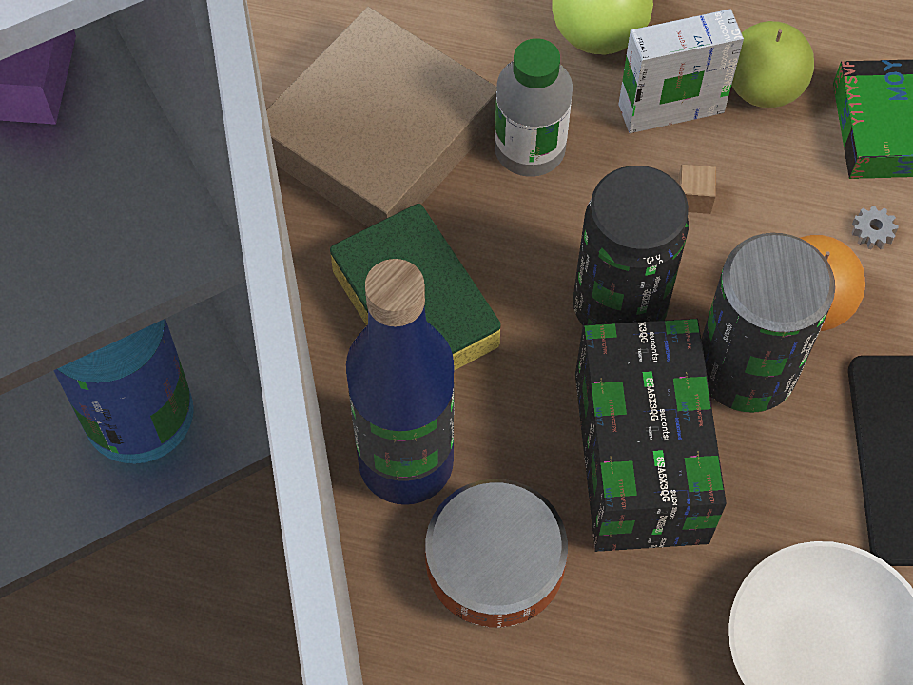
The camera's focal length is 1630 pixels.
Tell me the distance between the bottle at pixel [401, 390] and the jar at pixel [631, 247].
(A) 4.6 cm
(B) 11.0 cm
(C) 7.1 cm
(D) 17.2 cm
(D) 17.2 cm
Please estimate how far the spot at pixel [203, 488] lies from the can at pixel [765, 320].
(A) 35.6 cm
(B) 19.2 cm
(A) 35.6 cm
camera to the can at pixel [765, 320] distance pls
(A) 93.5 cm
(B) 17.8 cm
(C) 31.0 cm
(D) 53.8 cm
(A) 93.5 cm
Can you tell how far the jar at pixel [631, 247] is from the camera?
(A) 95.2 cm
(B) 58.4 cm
(A) 95.2 cm
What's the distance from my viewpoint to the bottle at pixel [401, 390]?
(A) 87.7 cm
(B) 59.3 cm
(A) 87.7 cm
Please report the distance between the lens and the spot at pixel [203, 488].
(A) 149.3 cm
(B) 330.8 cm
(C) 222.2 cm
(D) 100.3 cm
(D) 100.3 cm
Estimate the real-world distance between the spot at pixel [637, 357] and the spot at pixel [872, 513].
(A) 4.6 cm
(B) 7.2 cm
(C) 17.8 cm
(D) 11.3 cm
(C) 17.8 cm
